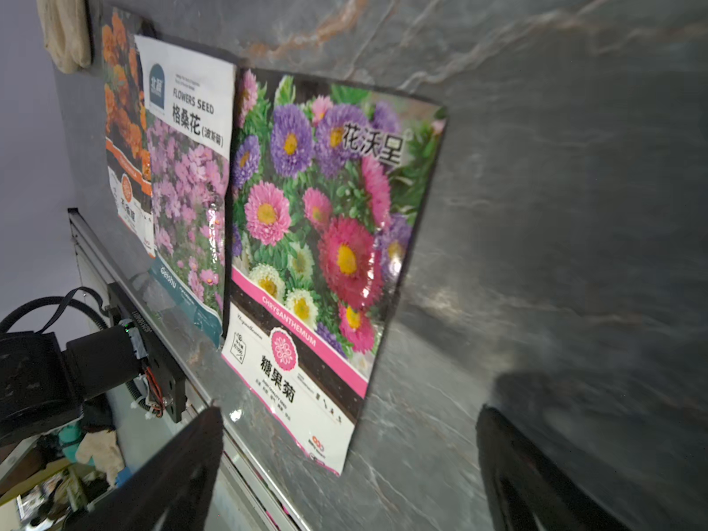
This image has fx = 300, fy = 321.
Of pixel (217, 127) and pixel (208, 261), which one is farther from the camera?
pixel (208, 261)
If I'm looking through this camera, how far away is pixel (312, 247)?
13.6 cm
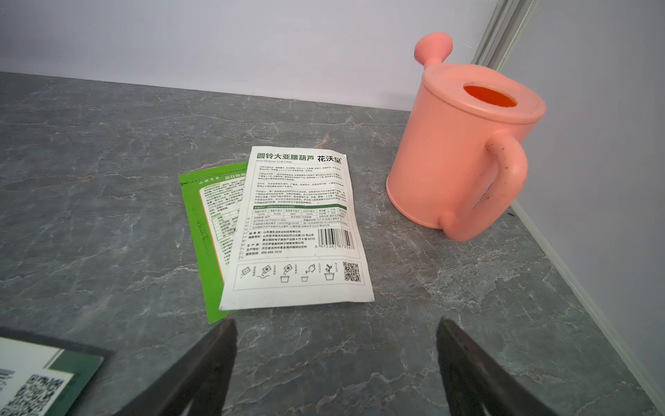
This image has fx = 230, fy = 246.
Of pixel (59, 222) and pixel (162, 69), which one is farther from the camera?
pixel (162, 69)
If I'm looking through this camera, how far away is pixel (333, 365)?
15.1 cm
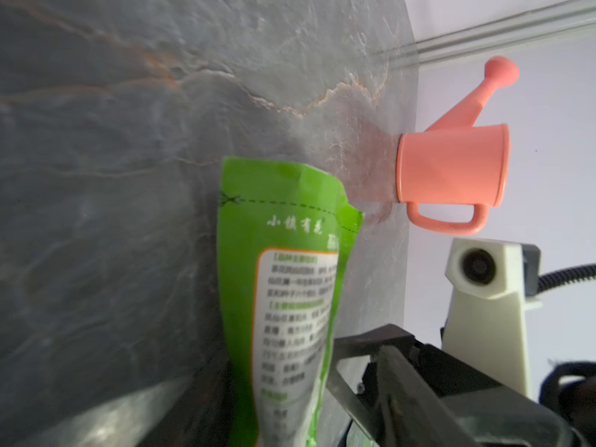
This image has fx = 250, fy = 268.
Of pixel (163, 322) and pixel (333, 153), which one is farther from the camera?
pixel (333, 153)
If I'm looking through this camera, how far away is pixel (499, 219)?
44.4 cm
